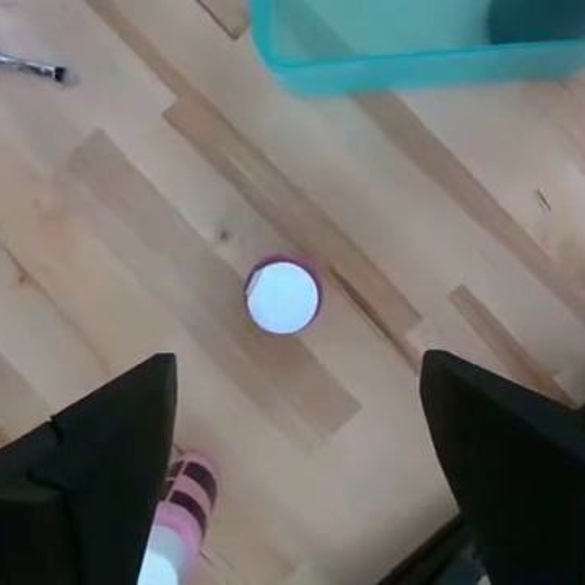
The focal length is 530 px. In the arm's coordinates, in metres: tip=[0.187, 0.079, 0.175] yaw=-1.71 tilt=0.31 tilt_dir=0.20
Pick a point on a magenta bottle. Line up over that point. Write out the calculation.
Magenta bottle: pixel (281, 296)
Spot straight below the gripper: (316, 324)
Error right in the image ≈ -0.014 m
Error up in the image ≈ 0.011 m
Image right, in the arm's axes = (cos(yaw), sin(yaw)) = (cos(-1.71), sin(-1.71)) = (-0.139, -0.990)
Image up, in the arm's axes = (-sin(yaw), cos(yaw)) = (0.990, -0.139)
Move = error right × image right + error up × image up = -0.014 × (-0.139, -0.990) + 0.011 × (0.990, -0.139) = (0.013, 0.012) m
Target = tip + move = (0.187, 0.079) + (0.013, 0.012) = (0.200, 0.091) m
Distance to move = √(0.013² + 0.012²) = 0.018 m
Already lined up (within 0.02 m)? 0.018 < 0.02, so yes
